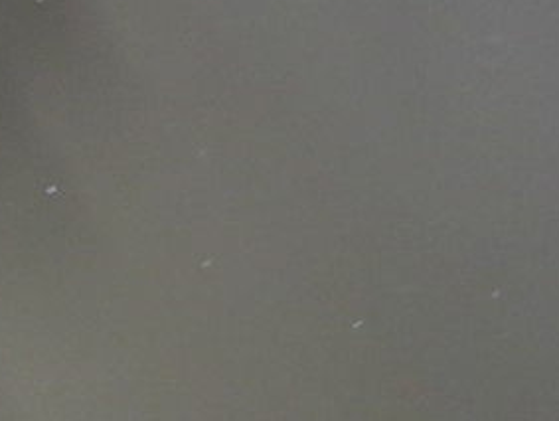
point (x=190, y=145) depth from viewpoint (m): 0.354
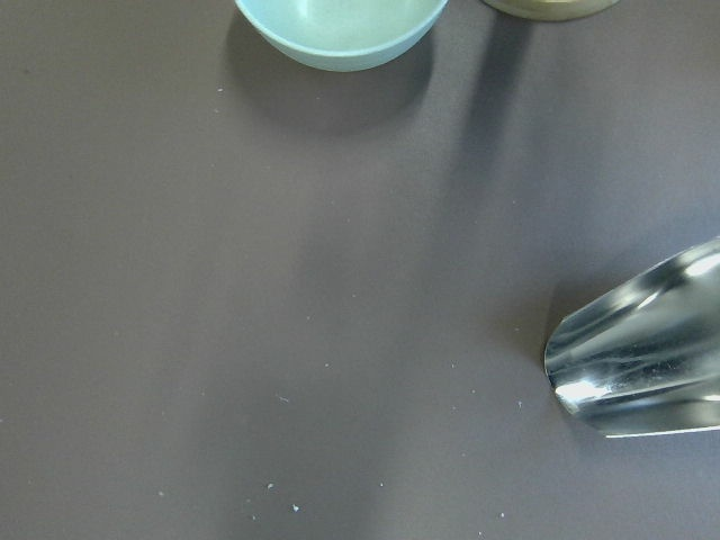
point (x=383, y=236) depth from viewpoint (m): 0.320
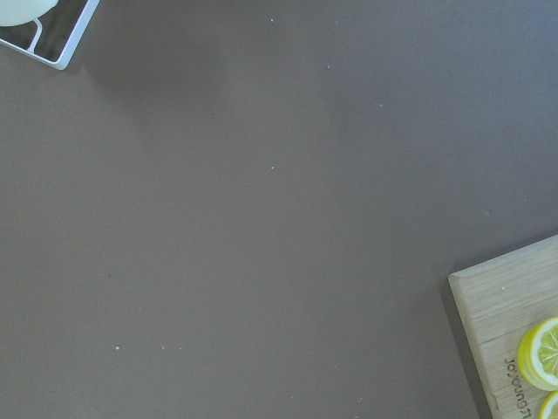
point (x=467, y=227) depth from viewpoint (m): 0.383
